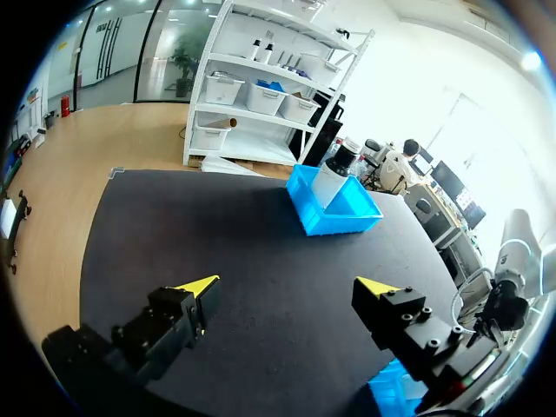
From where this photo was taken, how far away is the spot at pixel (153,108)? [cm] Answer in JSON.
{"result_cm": 187.7}
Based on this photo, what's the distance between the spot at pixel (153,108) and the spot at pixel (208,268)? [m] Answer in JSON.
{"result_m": 2.985}
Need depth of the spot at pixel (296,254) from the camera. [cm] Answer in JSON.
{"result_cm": 35.0}
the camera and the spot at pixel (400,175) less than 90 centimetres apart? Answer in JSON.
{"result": false}
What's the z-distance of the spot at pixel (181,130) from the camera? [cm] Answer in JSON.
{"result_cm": 171.8}
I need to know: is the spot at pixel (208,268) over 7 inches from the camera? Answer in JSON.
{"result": true}
